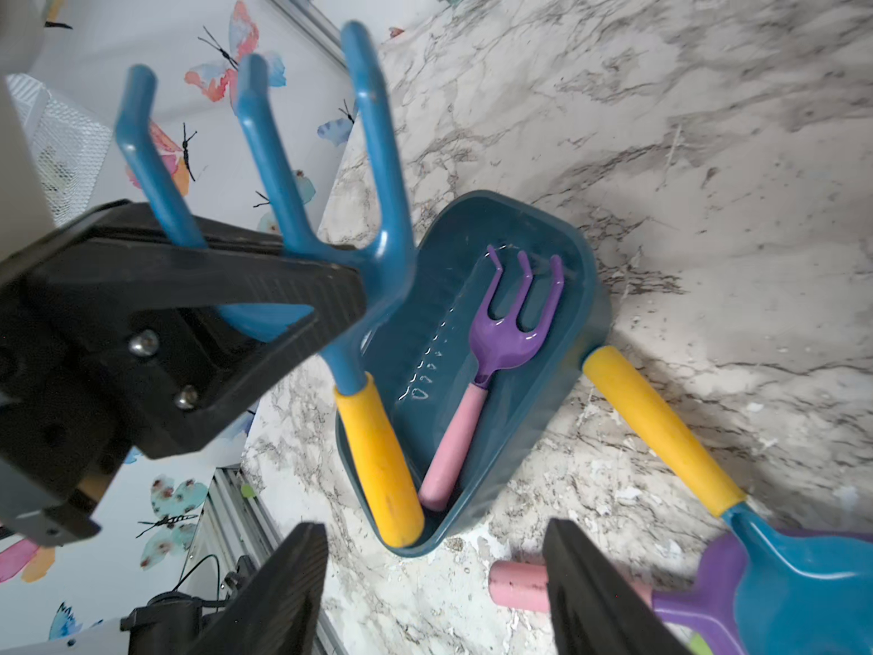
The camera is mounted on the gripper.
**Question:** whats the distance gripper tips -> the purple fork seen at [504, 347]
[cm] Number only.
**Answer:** 21.2

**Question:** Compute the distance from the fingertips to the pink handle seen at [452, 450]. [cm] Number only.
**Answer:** 20.0

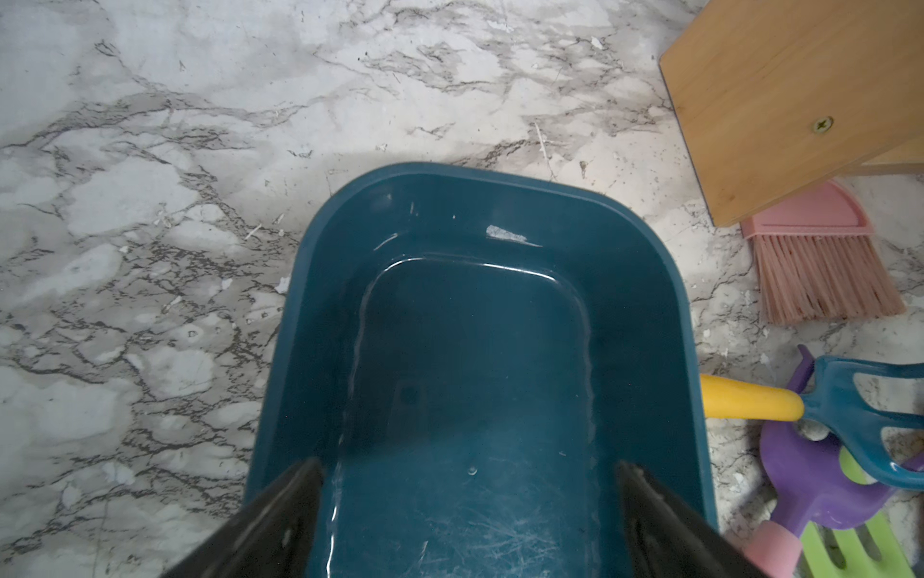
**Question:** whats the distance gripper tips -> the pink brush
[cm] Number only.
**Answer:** 31.1

